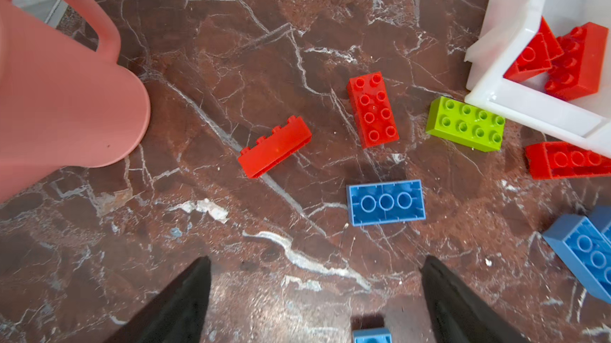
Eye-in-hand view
In this frame rotated by 180 degrees, is the pink watering can at 64,106 to the right or left of the blue lego at 585,251?
Right
For someone facing the camera, would it be right to tell them the red lego at 289,138 is on their right compared to the green brick at 458,122?
Yes
Putting the pink watering can at 64,106 and the green brick at 458,122 in a lunchbox without changing their sideways order in the image, on which side does the green brick at 458,122 end up: left or right?
Right
In 'from the camera, the blue brick at 383,203 is on the ___ of the red lego at 289,138', which option is correct, right or left?
Right
